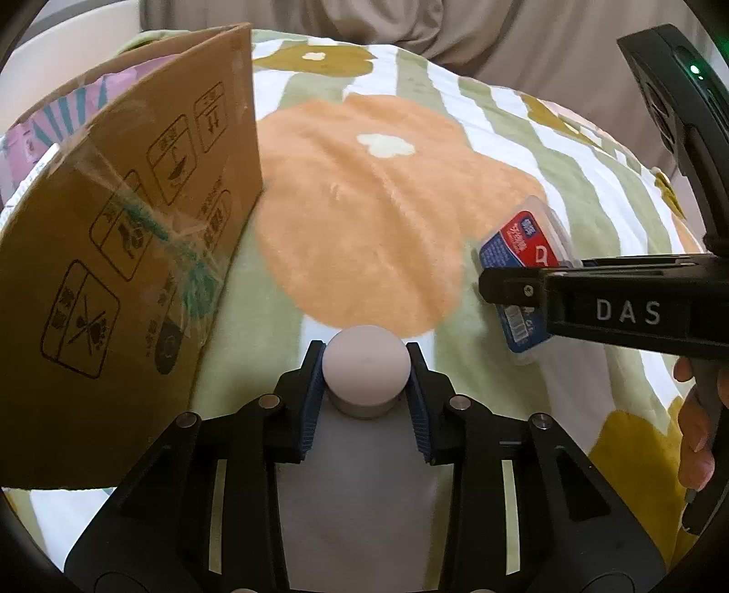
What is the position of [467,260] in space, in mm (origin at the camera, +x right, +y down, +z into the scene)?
(60, -12, 155)

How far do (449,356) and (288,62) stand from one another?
1.909 ft

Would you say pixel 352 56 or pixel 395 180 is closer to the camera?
pixel 395 180

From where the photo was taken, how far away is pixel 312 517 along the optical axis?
74 mm

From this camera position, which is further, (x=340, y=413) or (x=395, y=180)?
(x=395, y=180)

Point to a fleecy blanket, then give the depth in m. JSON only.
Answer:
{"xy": [374, 219], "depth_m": 0.166}

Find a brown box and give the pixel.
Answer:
(123, 255)

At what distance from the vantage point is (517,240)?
0.132 m

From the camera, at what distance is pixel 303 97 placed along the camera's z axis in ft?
0.911

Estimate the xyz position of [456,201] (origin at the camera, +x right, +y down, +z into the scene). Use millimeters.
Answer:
(64, -55, 183)

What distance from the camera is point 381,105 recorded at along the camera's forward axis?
0.284 m

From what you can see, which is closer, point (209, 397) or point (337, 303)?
point (209, 397)

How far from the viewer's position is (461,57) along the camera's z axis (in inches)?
24.18

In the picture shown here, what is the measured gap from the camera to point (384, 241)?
6.22 inches

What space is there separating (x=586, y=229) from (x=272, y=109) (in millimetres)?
346

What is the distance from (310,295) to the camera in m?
0.138

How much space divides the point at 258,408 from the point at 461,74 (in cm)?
100.1

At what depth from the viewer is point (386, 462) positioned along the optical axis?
0.092 metres

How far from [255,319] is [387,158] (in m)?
0.152
